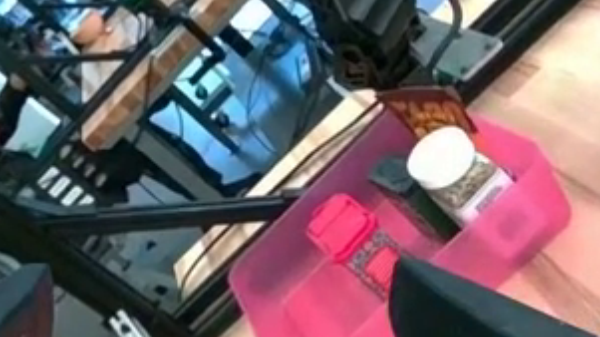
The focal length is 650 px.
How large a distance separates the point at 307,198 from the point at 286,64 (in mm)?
2389

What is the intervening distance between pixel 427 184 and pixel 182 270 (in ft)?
1.47

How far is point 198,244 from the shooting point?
84.8cm

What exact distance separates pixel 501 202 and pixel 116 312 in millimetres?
384

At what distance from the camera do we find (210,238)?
2.745 feet

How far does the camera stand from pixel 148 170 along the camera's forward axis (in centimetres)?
185.3

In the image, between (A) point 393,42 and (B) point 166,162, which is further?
(B) point 166,162

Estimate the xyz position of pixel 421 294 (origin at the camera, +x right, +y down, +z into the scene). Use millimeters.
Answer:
(17, 19, 101)

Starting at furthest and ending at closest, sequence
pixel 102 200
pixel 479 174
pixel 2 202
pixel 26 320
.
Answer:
pixel 102 200
pixel 2 202
pixel 479 174
pixel 26 320

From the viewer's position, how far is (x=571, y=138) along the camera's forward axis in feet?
1.85

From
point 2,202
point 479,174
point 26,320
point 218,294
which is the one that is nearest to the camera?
point 26,320

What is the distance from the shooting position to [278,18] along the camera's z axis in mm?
3086

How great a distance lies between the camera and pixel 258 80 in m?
3.06

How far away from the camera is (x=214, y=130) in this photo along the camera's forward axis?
263.5 cm

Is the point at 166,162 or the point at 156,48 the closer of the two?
the point at 156,48

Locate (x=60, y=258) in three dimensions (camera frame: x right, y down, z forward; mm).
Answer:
(-232, 87, 603)

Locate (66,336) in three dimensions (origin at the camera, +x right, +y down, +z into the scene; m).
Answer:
(-1.066, 0.771, 2.837)

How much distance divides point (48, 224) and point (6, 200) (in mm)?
46

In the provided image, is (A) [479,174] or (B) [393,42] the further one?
(B) [393,42]

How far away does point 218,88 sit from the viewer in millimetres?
3211

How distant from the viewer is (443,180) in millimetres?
465

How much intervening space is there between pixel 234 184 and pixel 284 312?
172.1 cm

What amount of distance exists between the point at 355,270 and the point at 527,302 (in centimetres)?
12.0
